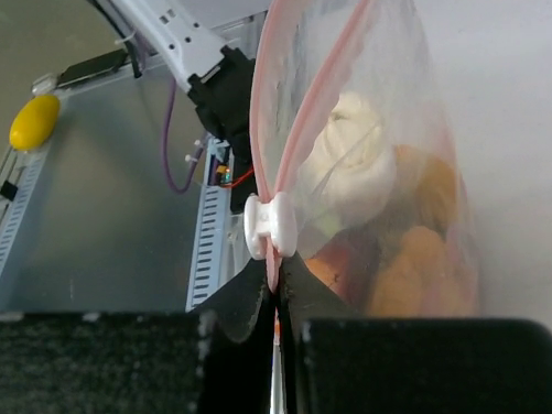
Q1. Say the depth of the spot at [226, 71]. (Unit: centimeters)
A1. approx. 47.2 centimeters

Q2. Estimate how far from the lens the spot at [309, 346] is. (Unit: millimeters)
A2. approx. 38 millimeters

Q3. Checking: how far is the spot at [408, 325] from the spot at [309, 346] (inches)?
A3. approx. 0.4 inches

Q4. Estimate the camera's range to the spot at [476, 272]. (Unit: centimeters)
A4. approx. 38.6 centimeters

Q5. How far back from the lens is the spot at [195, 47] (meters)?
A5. approx. 0.460 meters

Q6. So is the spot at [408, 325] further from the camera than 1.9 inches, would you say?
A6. no

